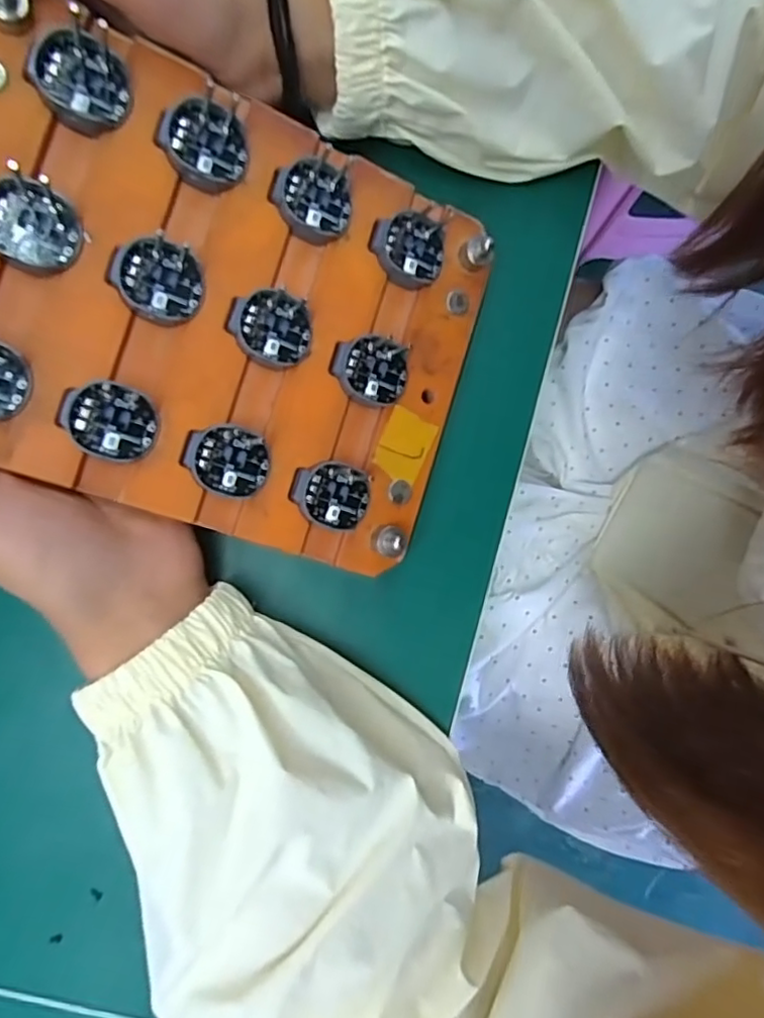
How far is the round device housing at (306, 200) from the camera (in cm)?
22.6
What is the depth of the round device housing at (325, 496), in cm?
23.3
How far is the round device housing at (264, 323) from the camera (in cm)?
22.3
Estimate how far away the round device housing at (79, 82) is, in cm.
19.6
